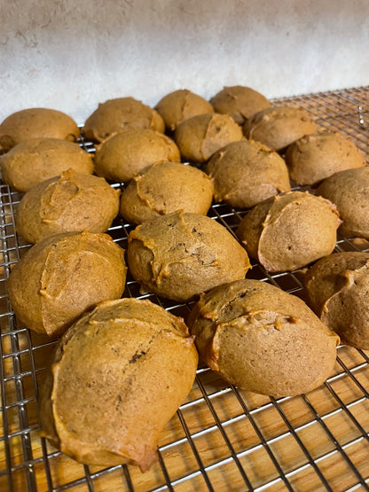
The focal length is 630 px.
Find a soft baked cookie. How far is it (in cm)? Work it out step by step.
Location: (116, 382)
Opposite edges: (72, 456), (162, 308)
Span in pixels = √((162 - 72)² + (456 - 308)²) = 173 px
Actual span ≈ 6.6 cm
Distance from the camera = focal length · actual span / span in pixels = 630 · 6.6 / 173 = 24.0 cm
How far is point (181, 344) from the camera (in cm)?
25.4
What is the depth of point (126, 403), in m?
0.232
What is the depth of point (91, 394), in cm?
23.2
